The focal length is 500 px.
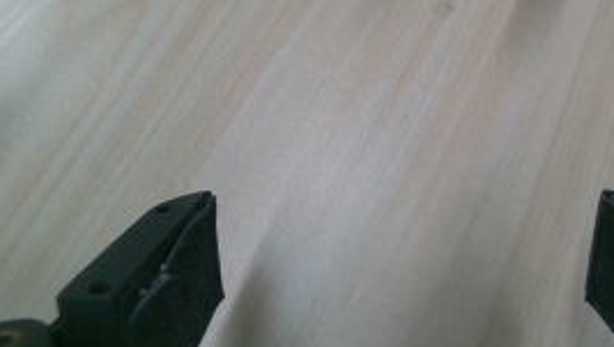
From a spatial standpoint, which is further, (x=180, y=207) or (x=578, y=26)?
(x=578, y=26)

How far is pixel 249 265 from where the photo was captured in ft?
0.411

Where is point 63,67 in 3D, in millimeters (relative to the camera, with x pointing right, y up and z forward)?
(-71, 31, 155)

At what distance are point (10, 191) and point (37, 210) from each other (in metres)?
0.010

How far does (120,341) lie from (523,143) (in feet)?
0.362

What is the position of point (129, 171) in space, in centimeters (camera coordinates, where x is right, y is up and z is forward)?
(-4.7, 0.0, 13.9)

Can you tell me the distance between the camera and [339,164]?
0.441 feet

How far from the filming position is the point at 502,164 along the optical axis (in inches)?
5.12

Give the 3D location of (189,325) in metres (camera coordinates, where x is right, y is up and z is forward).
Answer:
(-0.019, -0.025, 0.084)

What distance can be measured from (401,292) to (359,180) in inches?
1.23

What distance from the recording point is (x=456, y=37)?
14.8 centimetres

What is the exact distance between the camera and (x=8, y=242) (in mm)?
133

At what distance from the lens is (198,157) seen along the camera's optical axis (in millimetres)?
139

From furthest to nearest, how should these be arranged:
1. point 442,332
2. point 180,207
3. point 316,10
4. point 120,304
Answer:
point 316,10 > point 442,332 > point 180,207 > point 120,304

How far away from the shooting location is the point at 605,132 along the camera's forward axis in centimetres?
13.1

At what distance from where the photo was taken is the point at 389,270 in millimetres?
121

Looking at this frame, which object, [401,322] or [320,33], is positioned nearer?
[401,322]

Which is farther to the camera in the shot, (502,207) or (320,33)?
(320,33)

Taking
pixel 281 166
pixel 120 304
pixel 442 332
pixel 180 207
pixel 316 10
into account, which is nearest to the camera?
pixel 120 304

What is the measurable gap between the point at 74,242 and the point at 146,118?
1.50 inches

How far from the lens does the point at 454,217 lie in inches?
4.93

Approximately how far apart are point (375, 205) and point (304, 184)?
0.064 feet

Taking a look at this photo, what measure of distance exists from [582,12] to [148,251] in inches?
5.71
